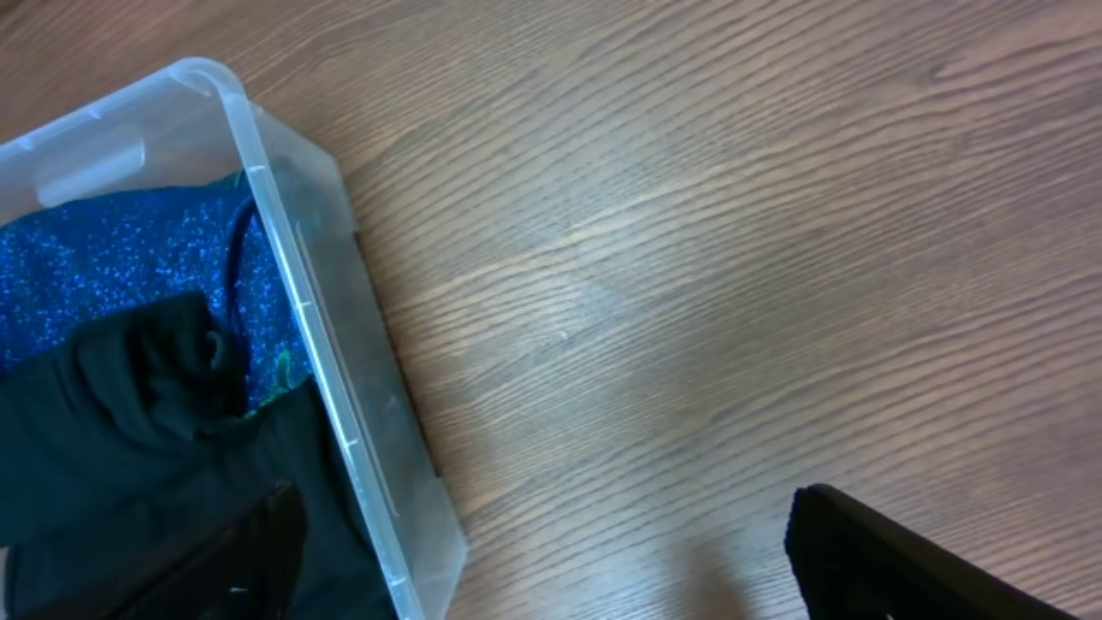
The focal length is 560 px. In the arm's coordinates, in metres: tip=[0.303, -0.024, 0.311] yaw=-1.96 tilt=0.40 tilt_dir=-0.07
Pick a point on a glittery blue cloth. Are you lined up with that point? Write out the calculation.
Glittery blue cloth: pixel (109, 252)
Where the gripper would land: (605, 332)
Error right in the image ≈ -0.300 m
Error up in the image ≈ 0.055 m
Image right, in the arm's axes = (cos(yaw), sin(yaw)) = (cos(-1.96), sin(-1.96)) = (-0.379, -0.925)
Image up, in the arm's axes = (-sin(yaw), cos(yaw)) = (0.925, -0.379)
Move = error right × image right + error up × image up = -0.300 × (-0.379, -0.925) + 0.055 × (0.925, -0.379) = (0.165, 0.257) m
Goal = tip + move = (0.303, -0.024) + (0.165, 0.257) = (0.468, 0.233) m
Length of the move = √(0.165² + 0.257²) = 0.305 m
Lined up (within 0.02 m)? 0.305 ≥ 0.02, so no
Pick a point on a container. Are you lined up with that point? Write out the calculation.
Container: pixel (174, 131)
Where the gripper would land: (605, 332)
Error right in the image ≈ -0.277 m
Error up in the image ≈ 0.135 m
Image right, in the arm's axes = (cos(yaw), sin(yaw)) = (cos(-1.96), sin(-1.96)) = (-0.379, -0.925)
Image up, in the arm's axes = (-sin(yaw), cos(yaw)) = (0.925, -0.379)
Move = error right × image right + error up × image up = -0.277 × (-0.379, -0.925) + 0.135 × (0.925, -0.379) = (0.230, 0.205) m
Goal = tip + move = (0.303, -0.024) + (0.230, 0.205) = (0.533, 0.181) m
Length of the move = √(0.230² + 0.205²) = 0.308 m
Lined up (within 0.02 m)? 0.308 ≥ 0.02, so no
